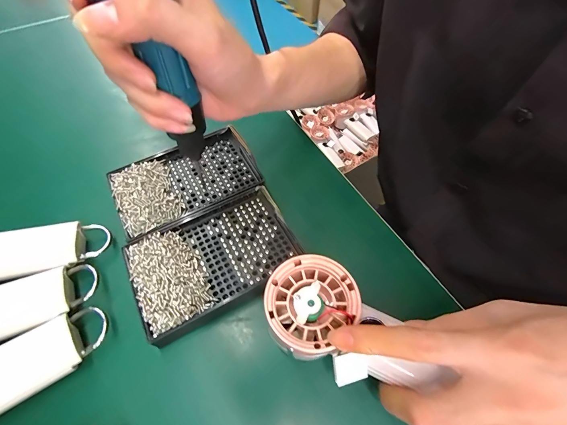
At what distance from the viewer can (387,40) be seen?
26.4 centimetres

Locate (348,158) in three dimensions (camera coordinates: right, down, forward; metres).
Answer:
(0.210, -0.175, 0.924)

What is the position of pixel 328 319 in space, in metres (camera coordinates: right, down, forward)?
(0.030, 0.072, 0.191)

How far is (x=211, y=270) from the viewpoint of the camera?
0.796 feet

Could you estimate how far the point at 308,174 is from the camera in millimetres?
346

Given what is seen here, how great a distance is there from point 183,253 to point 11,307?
0.130 m

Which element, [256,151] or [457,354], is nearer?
[457,354]

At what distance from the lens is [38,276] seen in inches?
9.14

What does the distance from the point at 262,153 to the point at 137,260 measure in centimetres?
18.8

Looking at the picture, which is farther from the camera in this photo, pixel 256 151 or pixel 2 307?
pixel 256 151

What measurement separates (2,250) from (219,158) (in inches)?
7.87

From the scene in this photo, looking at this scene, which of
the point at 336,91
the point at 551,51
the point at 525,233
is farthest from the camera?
the point at 336,91

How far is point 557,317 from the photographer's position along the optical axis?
0.512ft

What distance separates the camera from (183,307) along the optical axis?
217mm

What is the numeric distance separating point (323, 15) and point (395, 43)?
6.068 feet

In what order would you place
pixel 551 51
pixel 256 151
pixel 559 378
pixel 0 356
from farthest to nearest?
pixel 256 151 > pixel 0 356 > pixel 551 51 > pixel 559 378

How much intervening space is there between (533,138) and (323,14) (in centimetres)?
196.4

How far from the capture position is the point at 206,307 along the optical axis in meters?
0.224

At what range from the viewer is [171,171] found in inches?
11.72

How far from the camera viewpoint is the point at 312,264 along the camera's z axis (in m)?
0.204

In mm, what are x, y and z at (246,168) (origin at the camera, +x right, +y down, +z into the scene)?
(-39, -46, 300)

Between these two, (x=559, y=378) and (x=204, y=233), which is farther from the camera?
(x=204, y=233)

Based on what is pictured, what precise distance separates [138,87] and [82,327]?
7.70 inches
